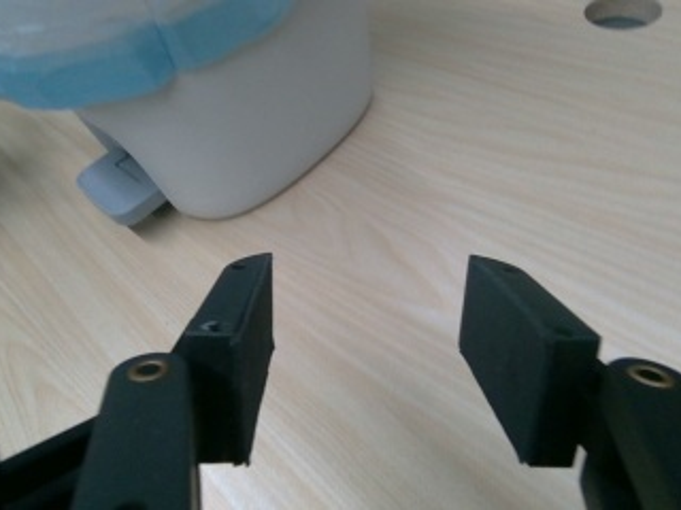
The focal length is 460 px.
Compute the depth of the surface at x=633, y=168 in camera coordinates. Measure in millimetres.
About 259mm.
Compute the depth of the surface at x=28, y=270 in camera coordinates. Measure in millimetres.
About 298mm.
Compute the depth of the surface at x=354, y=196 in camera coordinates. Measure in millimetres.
About 284mm.
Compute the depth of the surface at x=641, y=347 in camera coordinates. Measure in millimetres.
About 203mm.
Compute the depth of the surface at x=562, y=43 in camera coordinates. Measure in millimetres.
About 335mm.
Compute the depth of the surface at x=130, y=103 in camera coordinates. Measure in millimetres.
About 211mm.
